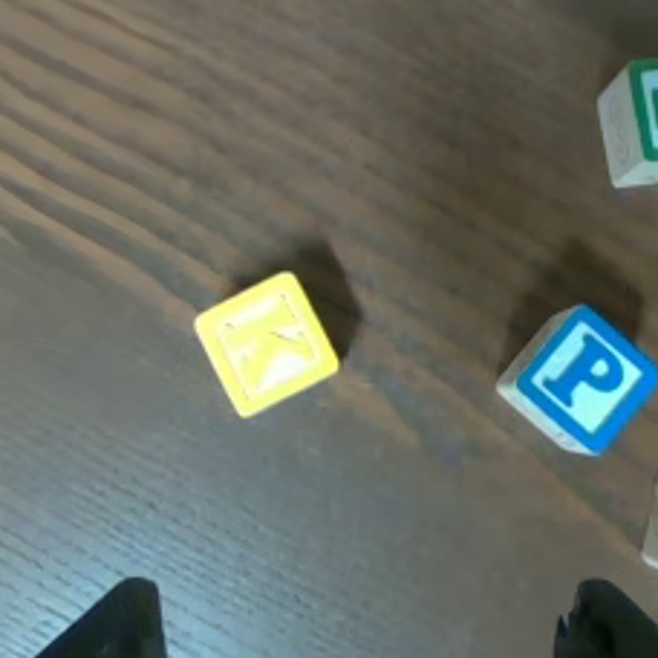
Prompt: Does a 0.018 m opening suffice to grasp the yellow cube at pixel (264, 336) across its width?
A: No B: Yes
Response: A

